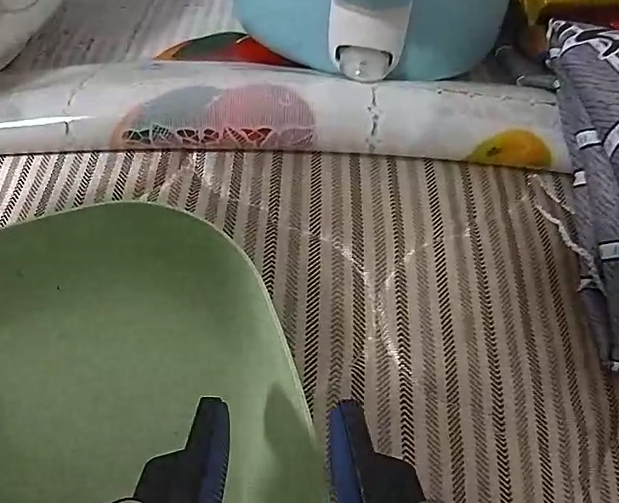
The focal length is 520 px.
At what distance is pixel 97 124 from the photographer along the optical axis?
19.4 centimetres

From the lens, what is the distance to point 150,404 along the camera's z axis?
156 mm

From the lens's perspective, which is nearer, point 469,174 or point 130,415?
point 130,415

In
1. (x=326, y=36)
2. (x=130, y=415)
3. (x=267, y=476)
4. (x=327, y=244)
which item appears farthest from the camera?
(x=326, y=36)

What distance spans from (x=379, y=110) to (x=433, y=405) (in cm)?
11.0

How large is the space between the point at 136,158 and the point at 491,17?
0.576ft

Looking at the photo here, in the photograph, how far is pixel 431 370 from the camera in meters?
0.17

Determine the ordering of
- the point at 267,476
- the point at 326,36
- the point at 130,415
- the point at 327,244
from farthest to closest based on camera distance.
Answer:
the point at 326,36
the point at 327,244
the point at 130,415
the point at 267,476

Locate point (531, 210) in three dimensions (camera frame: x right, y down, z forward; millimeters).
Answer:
(94, -18, 208)

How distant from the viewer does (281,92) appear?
19.6 centimetres

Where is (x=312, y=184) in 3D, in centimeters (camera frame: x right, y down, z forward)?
(0.1, -2.6, 20.6)

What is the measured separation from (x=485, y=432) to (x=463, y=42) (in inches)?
6.62

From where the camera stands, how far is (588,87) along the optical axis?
168mm

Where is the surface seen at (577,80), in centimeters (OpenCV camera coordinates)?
(10.1, -6.5, 17.2)

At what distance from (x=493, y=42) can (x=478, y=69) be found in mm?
18

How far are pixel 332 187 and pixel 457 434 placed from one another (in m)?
0.10

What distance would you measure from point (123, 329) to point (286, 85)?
0.11 meters

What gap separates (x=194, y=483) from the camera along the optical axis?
0.09m

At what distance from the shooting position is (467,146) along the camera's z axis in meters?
0.20

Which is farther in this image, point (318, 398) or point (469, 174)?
point (469, 174)

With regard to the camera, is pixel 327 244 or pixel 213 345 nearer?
pixel 213 345

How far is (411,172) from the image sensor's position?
0.21m

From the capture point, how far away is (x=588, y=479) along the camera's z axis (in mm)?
146
